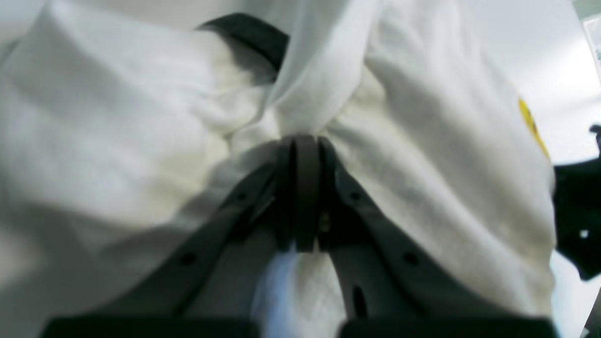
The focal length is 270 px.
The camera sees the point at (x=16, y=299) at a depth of 0.081m.
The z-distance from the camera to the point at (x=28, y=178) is 0.087m.
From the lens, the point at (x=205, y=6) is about 0.130m away.
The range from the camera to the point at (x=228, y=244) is 0.068m.
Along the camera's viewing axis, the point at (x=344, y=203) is 0.083m out.
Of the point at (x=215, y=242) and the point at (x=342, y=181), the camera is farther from the point at (x=342, y=181).
